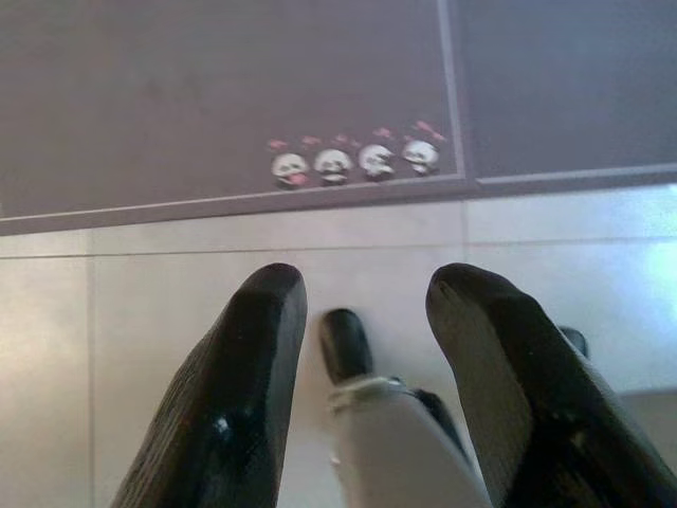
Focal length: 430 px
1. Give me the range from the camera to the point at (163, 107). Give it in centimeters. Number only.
59.9
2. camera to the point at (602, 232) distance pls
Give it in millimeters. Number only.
630
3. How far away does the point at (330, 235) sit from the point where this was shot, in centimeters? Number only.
61.4
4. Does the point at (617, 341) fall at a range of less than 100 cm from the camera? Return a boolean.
true
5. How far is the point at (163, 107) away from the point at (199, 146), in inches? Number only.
2.9
